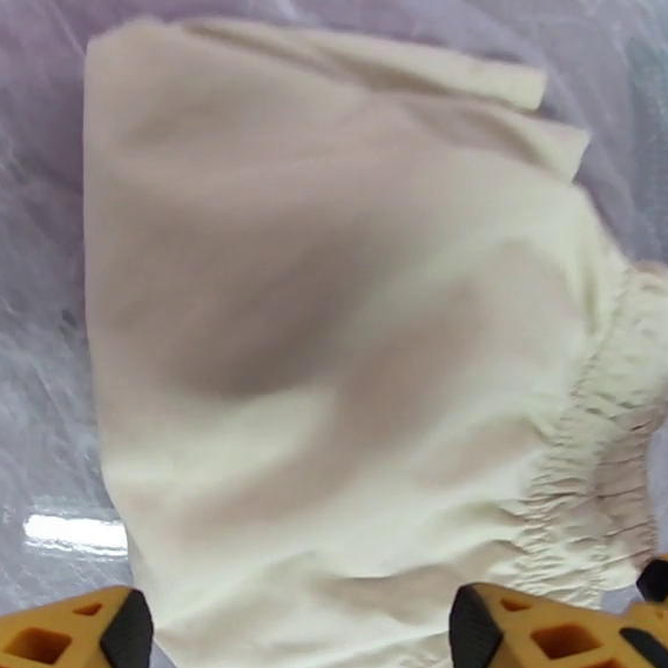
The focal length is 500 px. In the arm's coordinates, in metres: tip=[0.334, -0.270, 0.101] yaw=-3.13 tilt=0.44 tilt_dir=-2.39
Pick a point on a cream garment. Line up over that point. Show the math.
Cream garment: pixel (385, 361)
Where the gripper would land: (249, 502)
Gap right in the image: about 0.039 m
Gap up in the image: about 0.040 m
Image right, in the arm's axes = (cos(yaw), sin(yaw)) = (cos(-3.13), sin(-3.13)) = (-1.000, -0.012)
Image up, in the arm's axes = (-sin(yaw), cos(yaw)) = (0.012, -1.000)
Move = gap right * image right + gap up * image up = 0.039 * (-1.000, -0.012) + 0.040 * (0.012, -1.000) = (-0.039, -0.040) m
New position = tip + move = (0.334, -0.270) + (-0.039, -0.040) = (0.295, -0.310) m
Distance to move = sqrt((-0.039)^2 + (-0.040)^2) = 0.056 m
Lined up before the move (within 0.02 m)? 0.056 >= 0.02, so no
